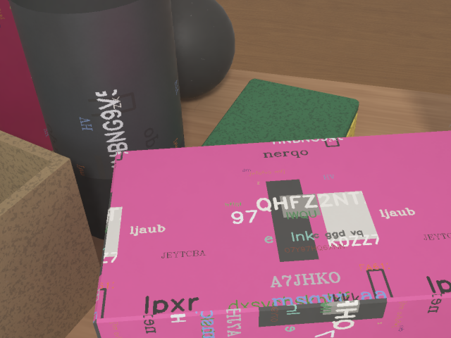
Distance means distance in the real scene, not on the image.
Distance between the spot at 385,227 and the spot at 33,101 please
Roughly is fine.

20 cm.

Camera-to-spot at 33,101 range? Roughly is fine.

29 cm.

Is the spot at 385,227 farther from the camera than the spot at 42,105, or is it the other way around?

The spot at 42,105.

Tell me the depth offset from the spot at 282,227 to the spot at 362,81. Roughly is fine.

156 cm.

